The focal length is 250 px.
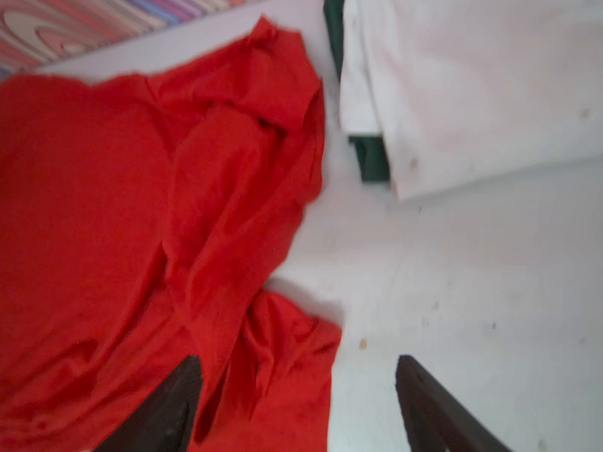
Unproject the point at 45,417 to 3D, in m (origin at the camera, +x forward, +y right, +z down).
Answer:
(0.215, -0.224, 0.157)

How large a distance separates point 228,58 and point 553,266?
338 mm

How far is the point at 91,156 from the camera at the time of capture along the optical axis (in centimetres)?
29.7

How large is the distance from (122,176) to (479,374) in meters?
0.38

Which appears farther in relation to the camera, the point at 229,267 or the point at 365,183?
the point at 365,183

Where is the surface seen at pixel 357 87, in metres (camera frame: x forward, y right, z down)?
(0.222, 0.048, -0.113)

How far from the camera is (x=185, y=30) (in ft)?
1.07

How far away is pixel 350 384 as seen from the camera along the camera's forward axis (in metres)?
0.20

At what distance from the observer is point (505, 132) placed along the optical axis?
0.19 meters

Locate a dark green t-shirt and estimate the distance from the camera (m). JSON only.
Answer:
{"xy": [372, 160], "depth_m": 0.225}

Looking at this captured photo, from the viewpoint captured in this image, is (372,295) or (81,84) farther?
(81,84)

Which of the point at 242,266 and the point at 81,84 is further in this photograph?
the point at 81,84

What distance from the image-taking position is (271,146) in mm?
239

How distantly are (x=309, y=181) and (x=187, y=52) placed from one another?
23.8cm

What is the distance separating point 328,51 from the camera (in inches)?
11.05

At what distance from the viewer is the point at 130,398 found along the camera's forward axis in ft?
0.71

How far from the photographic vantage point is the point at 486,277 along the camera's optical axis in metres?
0.20

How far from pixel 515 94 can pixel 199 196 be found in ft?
0.85
